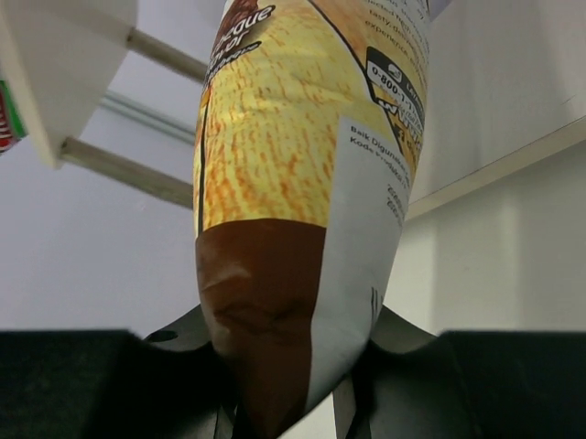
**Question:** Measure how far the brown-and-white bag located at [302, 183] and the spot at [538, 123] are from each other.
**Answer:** 180 mm

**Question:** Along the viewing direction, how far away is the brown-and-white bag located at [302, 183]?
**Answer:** 74 mm

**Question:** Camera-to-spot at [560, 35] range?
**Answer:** 198 mm

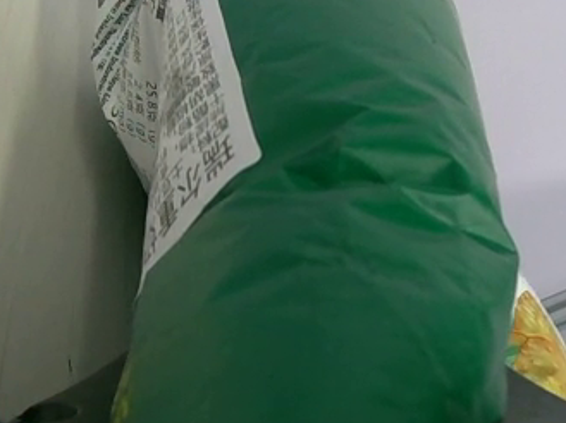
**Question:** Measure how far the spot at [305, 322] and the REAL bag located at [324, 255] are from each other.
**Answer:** 9 mm

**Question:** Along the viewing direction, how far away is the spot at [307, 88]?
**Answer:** 91 mm

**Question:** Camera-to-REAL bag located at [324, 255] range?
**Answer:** 71 mm

